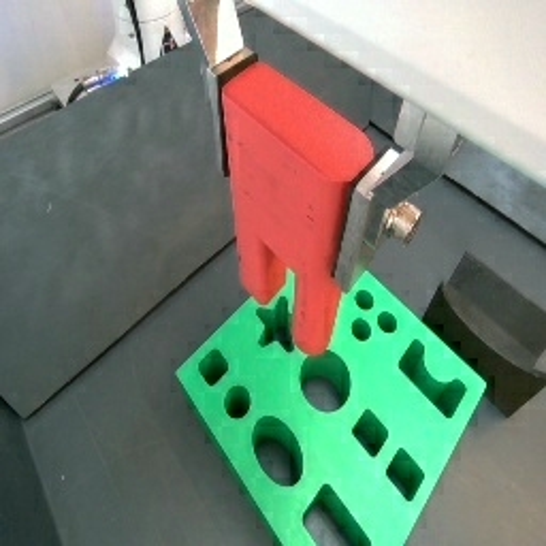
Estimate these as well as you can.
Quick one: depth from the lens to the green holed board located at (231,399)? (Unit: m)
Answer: approx. 0.347 metres
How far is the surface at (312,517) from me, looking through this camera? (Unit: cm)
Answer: approx. 32.2 centimetres
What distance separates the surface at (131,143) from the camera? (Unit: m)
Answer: approx. 0.408 metres
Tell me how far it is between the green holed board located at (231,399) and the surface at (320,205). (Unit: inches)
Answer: approx. 10.1 inches
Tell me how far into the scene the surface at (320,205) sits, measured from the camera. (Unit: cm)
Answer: approx. 12.4 centimetres
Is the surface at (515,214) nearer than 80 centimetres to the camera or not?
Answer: yes
